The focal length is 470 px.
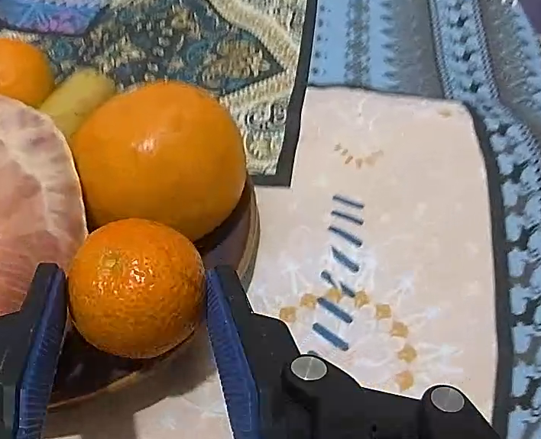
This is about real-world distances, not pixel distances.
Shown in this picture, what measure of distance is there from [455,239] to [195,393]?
0.372 ft

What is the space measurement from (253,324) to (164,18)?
0.809ft

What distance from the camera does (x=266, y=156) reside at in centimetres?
21.3

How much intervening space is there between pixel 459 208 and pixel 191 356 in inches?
4.77

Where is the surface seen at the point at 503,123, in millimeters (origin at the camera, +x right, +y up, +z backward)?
(123, 44, -220)

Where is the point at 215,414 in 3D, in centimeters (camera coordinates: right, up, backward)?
(-1.4, -6.2, -14.2)

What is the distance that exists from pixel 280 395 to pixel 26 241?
87 millimetres

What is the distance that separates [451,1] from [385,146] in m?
0.169

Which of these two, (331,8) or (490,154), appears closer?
(490,154)

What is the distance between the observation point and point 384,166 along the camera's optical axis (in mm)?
205

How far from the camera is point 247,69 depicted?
258 millimetres

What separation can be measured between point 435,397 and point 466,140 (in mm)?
161

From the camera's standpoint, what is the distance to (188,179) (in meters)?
0.150

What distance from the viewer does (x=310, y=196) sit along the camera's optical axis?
0.643ft

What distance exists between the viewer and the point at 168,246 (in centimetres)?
11.3

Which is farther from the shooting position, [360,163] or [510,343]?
[360,163]

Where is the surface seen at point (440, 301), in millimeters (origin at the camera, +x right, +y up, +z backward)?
(64, -31, -166)

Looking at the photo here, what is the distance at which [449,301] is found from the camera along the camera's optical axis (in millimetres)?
166

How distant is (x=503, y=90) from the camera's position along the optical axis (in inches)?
10.51

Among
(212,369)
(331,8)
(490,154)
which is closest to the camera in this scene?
(212,369)

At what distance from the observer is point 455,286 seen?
169 millimetres

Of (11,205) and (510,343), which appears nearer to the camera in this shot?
(11,205)

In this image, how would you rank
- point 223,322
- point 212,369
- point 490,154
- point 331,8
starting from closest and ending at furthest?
point 223,322 → point 212,369 → point 490,154 → point 331,8
